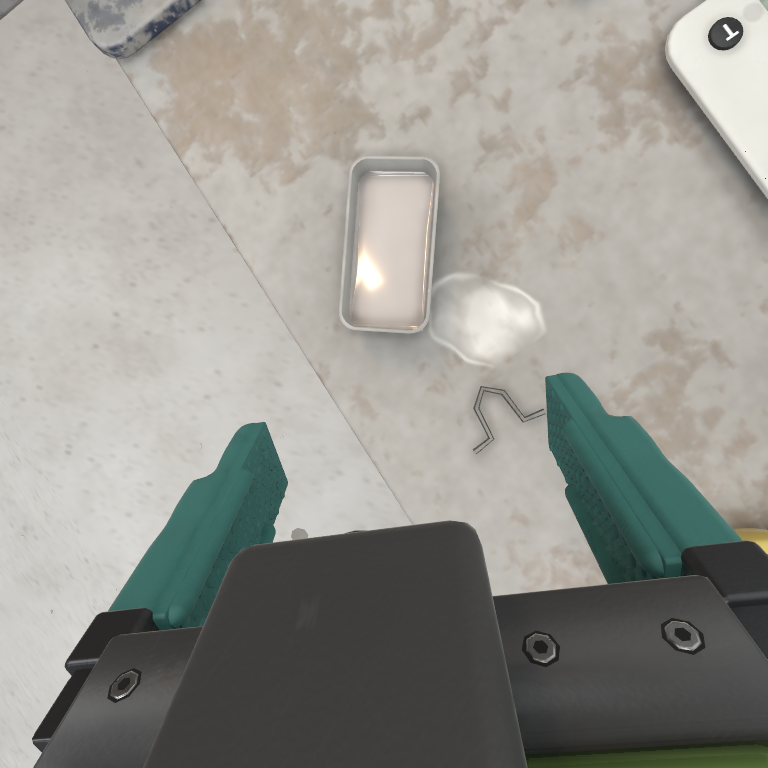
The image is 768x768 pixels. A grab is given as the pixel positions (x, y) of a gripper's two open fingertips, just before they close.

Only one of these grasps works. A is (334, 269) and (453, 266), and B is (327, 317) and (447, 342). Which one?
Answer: A

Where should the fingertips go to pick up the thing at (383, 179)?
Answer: [[337, 256], [452, 260]]

